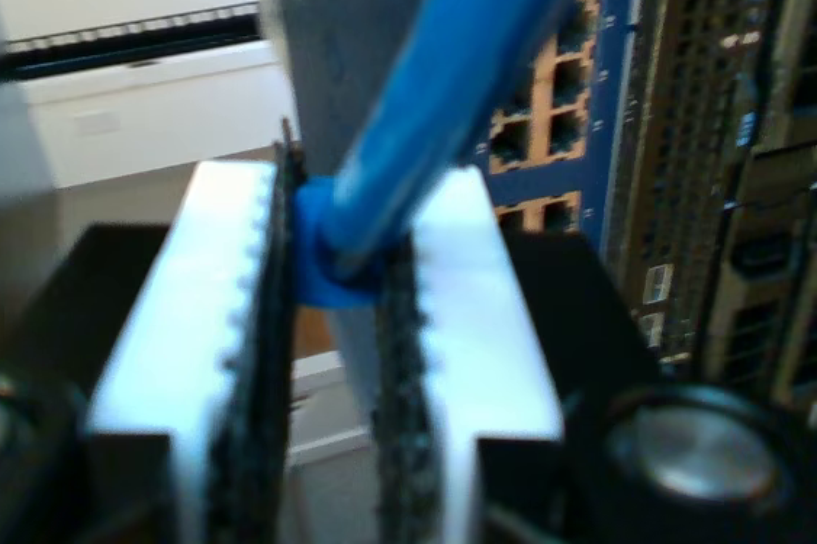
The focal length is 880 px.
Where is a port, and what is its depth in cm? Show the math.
Pixel: (508, 145)
Endpoints: (509, 122), (509, 163)
Size in pixels = 163 − 122 = 41 px
Actual size ≈ 1.1 cm
Distance from the camera = focal length × actual size ÷ size in pixels = 880 × 1.1 ÷ 41 = 23.6 cm
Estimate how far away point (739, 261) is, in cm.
24.5
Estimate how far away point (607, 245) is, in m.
0.24
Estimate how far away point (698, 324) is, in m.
0.26
